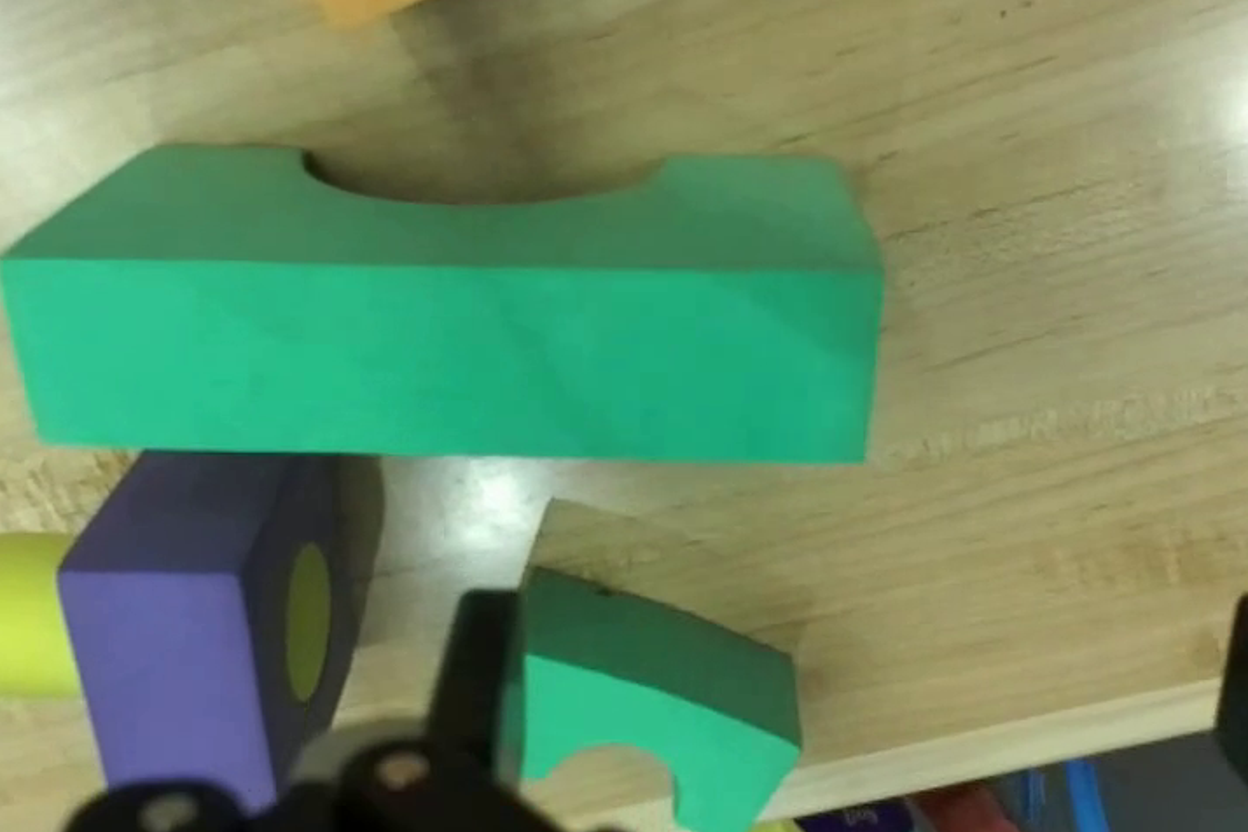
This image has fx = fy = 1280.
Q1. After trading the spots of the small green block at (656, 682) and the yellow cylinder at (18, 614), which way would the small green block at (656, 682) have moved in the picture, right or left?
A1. Left.

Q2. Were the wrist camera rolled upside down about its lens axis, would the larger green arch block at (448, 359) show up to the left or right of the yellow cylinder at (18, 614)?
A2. Left.

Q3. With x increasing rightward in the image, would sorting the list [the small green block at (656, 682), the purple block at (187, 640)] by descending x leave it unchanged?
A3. Yes.

